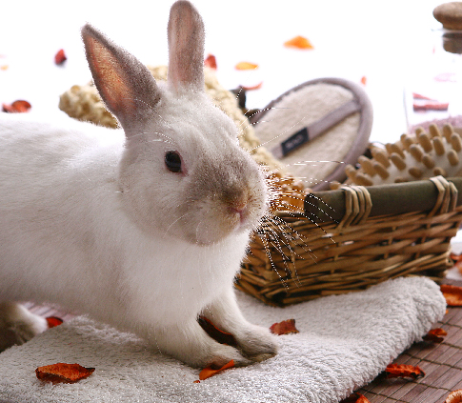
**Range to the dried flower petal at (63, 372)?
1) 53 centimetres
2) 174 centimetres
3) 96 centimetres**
1

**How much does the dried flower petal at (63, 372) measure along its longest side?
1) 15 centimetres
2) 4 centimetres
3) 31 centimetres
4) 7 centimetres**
2

